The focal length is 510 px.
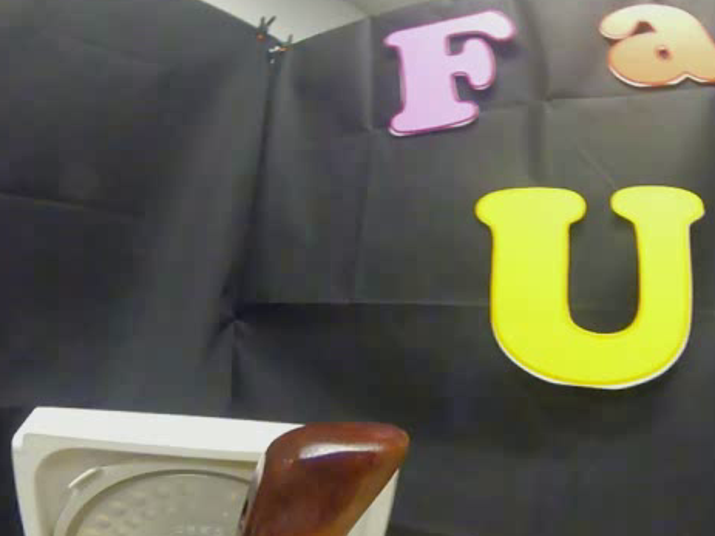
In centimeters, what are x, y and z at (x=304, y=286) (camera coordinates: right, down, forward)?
(-9.9, 4.0, 93.6)

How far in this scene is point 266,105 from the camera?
1.22m

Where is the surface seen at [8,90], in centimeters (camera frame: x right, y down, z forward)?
(-64.6, -45.2, 75.3)

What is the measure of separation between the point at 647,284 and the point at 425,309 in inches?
13.68

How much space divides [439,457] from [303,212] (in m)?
0.59

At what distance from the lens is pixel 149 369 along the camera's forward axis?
918mm

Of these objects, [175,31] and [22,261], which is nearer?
[22,261]

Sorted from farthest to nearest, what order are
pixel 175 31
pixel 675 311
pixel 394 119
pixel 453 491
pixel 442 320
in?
pixel 175 31 → pixel 394 119 → pixel 442 320 → pixel 453 491 → pixel 675 311

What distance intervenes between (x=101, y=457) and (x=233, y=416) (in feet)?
2.42

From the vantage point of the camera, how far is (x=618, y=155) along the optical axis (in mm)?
663

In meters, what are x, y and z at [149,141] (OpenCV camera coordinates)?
(-0.439, -0.338, 1.006)

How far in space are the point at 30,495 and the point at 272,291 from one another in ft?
2.54

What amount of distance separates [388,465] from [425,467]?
663 millimetres

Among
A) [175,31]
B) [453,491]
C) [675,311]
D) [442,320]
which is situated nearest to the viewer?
[675,311]

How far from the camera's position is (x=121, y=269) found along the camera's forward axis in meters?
0.91

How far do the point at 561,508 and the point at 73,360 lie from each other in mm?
872

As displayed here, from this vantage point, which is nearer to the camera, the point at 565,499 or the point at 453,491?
the point at 565,499

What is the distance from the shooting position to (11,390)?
0.69 metres

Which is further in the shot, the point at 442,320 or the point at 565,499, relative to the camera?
the point at 442,320

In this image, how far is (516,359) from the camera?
0.66 meters

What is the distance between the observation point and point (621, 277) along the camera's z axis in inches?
24.34

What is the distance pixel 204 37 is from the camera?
1.19 metres

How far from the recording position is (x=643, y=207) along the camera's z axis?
61.8 cm
